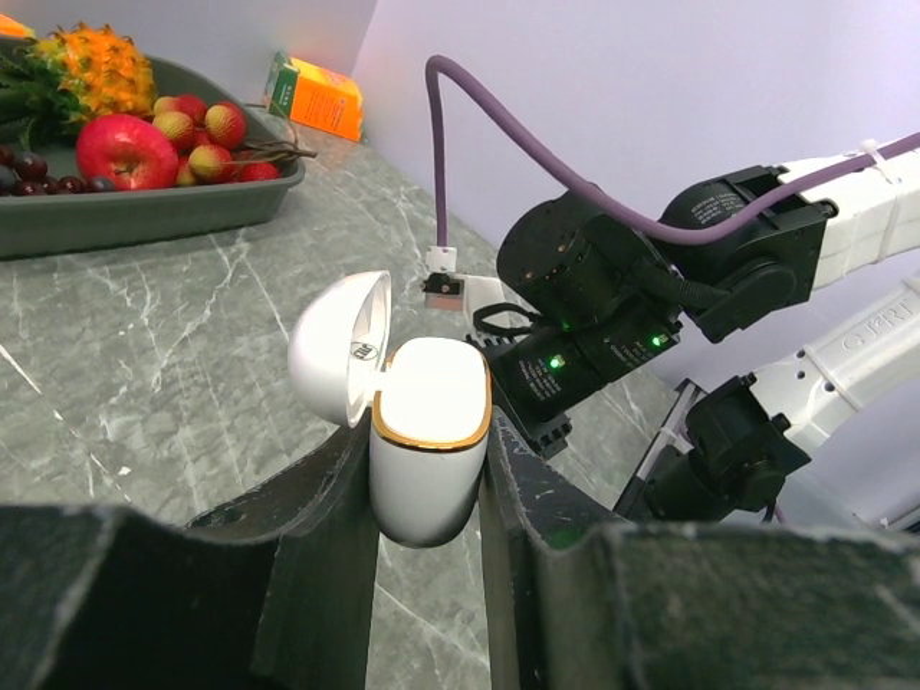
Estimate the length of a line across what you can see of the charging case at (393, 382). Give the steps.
Actual size ≈ 5.3 cm
Endpoints: (333, 284), (471, 507)
Size in the image = √((471 - 333)² + (507 - 284)²) = 262 px
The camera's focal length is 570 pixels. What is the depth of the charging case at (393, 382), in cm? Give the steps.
Distance = focal length × actual size / size in the image = 570 × 5.3 / 262 = 11.5 cm
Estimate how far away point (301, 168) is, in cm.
59.1
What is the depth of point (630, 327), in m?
0.324
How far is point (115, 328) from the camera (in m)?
0.410
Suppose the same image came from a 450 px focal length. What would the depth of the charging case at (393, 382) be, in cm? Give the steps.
Distance = focal length × actual size / size in the image = 450 × 5.3 / 262 = 9.1 cm
